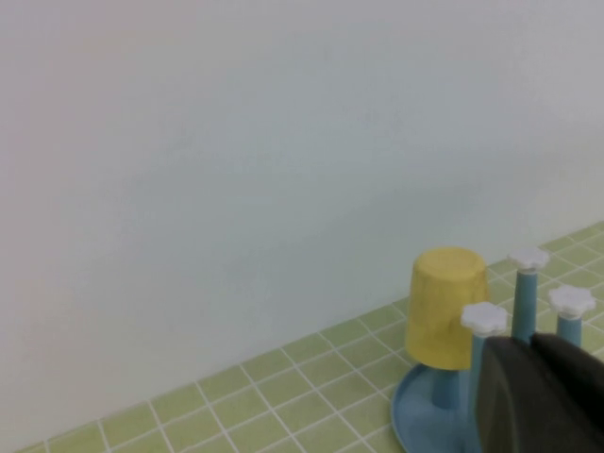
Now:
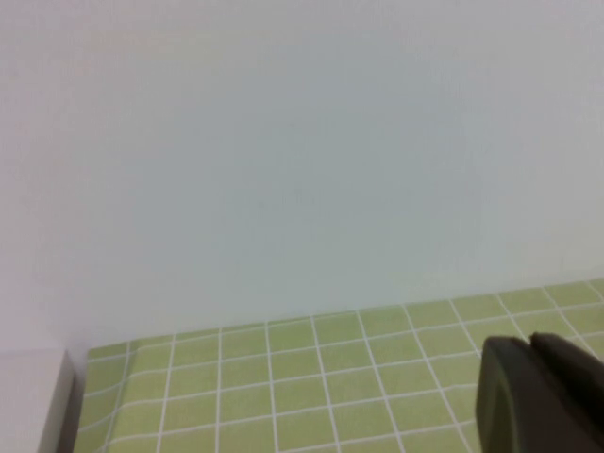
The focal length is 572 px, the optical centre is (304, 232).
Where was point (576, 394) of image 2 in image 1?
on the gripper
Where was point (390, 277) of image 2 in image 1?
[128, 376]
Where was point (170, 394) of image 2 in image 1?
out of view
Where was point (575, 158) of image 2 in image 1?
[280, 225]
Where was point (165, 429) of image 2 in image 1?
out of view
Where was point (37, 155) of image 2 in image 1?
out of view
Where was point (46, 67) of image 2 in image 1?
out of view
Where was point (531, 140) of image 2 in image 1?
[237, 215]
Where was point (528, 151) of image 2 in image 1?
[237, 226]
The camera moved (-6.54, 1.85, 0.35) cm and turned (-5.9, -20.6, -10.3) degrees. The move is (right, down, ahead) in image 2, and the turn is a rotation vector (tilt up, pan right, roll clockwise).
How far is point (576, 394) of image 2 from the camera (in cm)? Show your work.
Same point in image 1: it moves with the camera, so can't triangulate
Depth by eye ≈ 9.2 cm
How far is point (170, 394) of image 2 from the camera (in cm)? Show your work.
Same point in image 1: out of view, so can't triangulate
Depth by eye ≈ 53.8 cm
